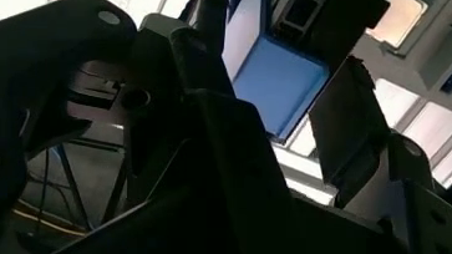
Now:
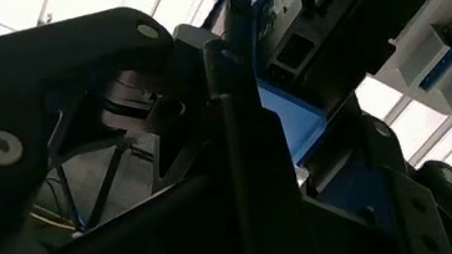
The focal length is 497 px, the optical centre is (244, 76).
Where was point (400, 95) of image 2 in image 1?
[418, 97]
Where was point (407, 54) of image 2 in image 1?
[427, 56]
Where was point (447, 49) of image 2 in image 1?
out of view
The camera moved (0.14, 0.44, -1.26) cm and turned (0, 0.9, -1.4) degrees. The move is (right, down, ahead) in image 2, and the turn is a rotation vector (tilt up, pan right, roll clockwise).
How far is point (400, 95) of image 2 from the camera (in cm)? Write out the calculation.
In image 1: (418, 97)
Lens distortion: small
With the camera's turn undone = (418, 97) rotated by (0, -0.9, 1.4) degrees = (409, 101)
Parallax in x = 409 - 400 = 9 px, too small to triangulate
Depth by eye ≈ 34.3 cm
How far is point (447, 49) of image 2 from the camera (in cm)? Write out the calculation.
In image 1: out of view, so can't triangulate
Depth by eye ≈ 28.8 cm
